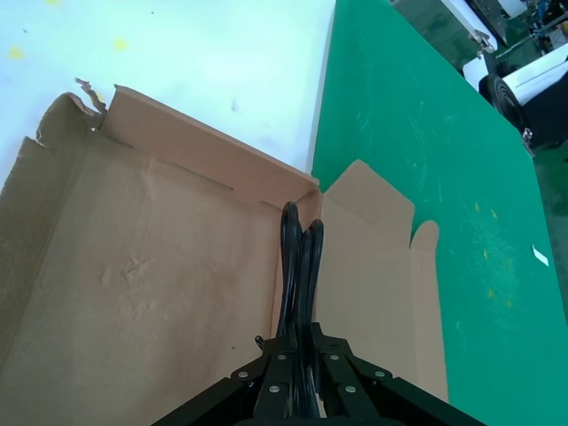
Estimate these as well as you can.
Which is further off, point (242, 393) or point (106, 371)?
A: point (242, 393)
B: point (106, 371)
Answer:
B: point (106, 371)
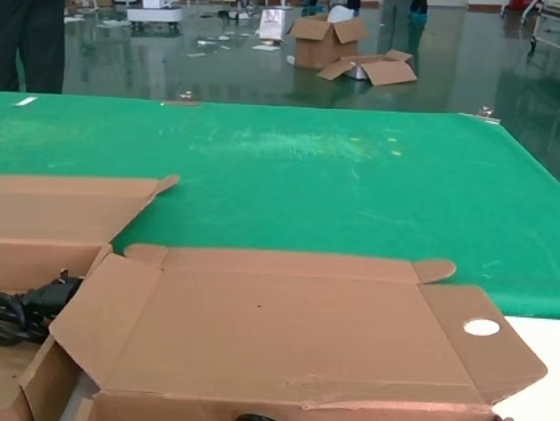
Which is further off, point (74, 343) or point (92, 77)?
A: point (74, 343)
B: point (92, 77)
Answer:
B: point (92, 77)
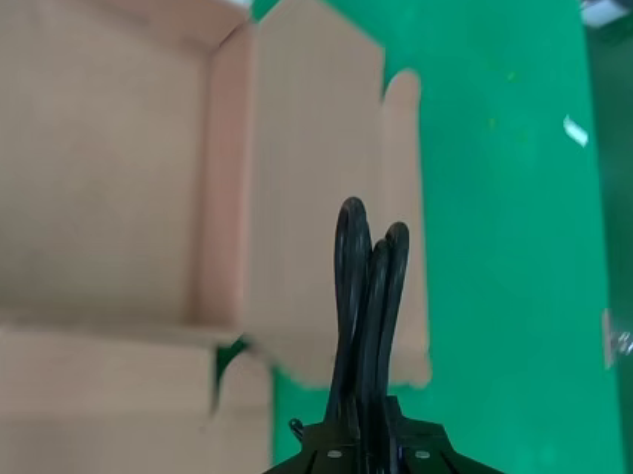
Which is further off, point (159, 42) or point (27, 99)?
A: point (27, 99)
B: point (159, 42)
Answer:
B: point (159, 42)
